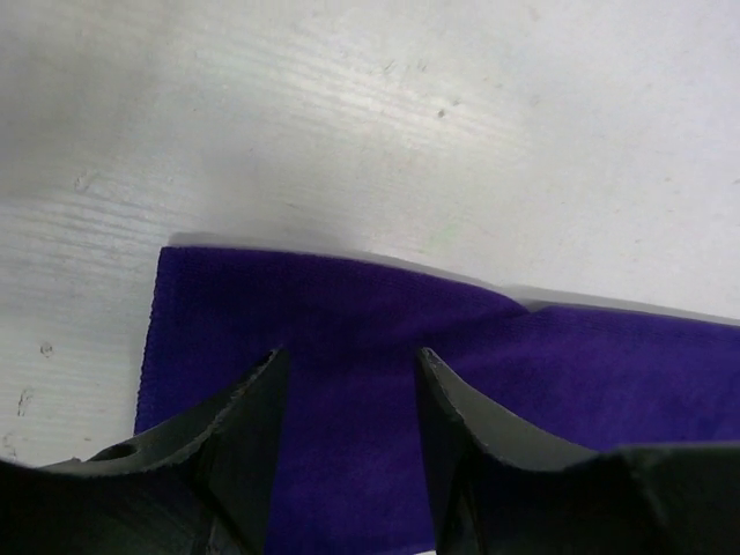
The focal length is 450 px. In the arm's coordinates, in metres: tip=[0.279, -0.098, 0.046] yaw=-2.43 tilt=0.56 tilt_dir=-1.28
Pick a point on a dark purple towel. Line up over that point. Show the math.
Dark purple towel: pixel (605, 378)
Where the gripper would land: (333, 313)
Offset right in the image ~ 0.140 m
Offset up in the image ~ -0.051 m
Image right, in the arm's axes = (cos(yaw), sin(yaw)) = (cos(-2.43), sin(-2.43)) = (-0.757, -0.653)
Image up, in the arm's axes = (-sin(yaw), cos(yaw)) = (0.653, -0.757)
Move = offset right * image right + offset up * image up = 0.140 * (-0.757, -0.653) + (-0.051) * (0.653, -0.757) = (-0.139, -0.053) m
New position = tip + move = (0.279, -0.098) + (-0.139, -0.053) = (0.140, -0.151) m
Distance to move = sqrt((-0.139)**2 + (-0.053)**2) = 0.149 m
Lined up already (within 0.02 m)? 0.149 >= 0.02, so no
